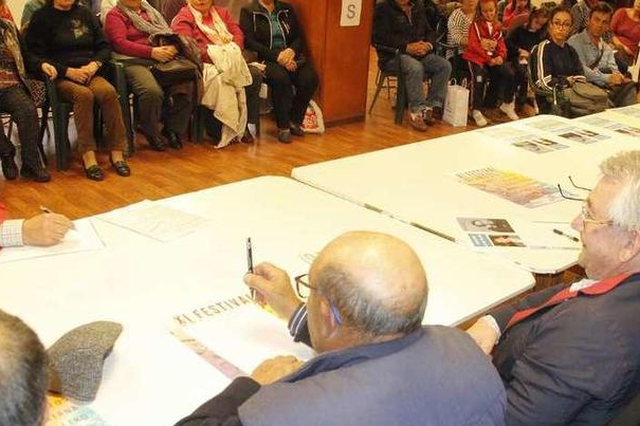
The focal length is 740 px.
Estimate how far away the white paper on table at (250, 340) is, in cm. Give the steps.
Edges: (173, 327), (311, 355)
True span ≈ 35.3 cm
Span in pixels = sqrt((311 - 173)^2 + (355 - 327)^2) = 141 px
Depth = focal length * true span / span in pixels = 740 * 35.3 / 141 = 185.3 cm
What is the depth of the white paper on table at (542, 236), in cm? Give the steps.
Edges: (516, 233), (577, 235)
True span ≈ 22.3 cm
Span in pixels = sqrt((577 - 516)^2 + (235 - 233)^2) = 61 px
Depth = focal length * true span / span in pixels = 740 * 22.3 / 61 = 270.5 cm
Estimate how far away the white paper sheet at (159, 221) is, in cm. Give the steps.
Edges: (99, 217), (206, 223)
True span ≈ 35.0 cm
Span in pixels = sqrt((206 - 99)^2 + (223 - 217)^2) = 107 px
Depth = focal length * true span / span in pixels = 740 * 35.0 / 107 = 242.1 cm
